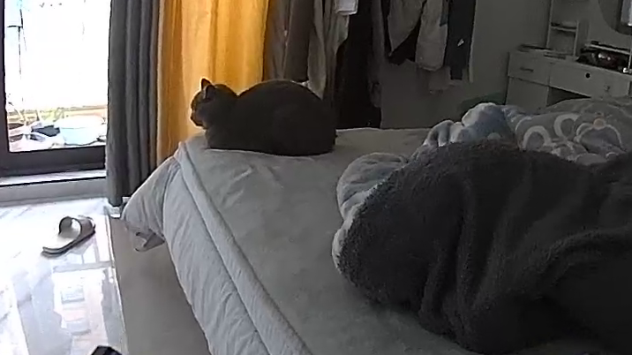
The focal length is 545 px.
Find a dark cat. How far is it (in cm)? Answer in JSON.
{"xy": [268, 114], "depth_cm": 119.8}
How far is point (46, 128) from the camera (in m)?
2.107
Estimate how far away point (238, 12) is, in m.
1.955
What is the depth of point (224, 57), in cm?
198.7
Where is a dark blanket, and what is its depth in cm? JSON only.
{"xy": [612, 253], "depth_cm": 53.2}
